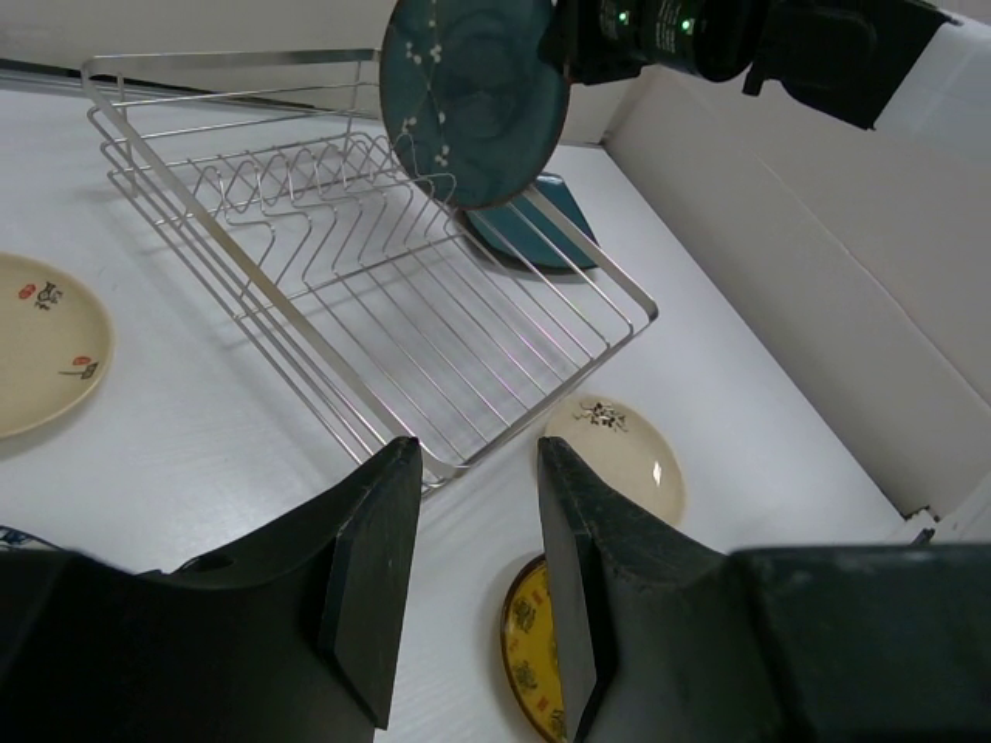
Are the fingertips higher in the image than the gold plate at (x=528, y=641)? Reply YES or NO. YES.
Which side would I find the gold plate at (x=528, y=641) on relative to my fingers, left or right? right
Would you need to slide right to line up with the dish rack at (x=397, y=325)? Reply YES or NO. NO.
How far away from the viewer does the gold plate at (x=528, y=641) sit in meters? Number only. 0.420
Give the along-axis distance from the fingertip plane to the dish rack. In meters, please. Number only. 0.307
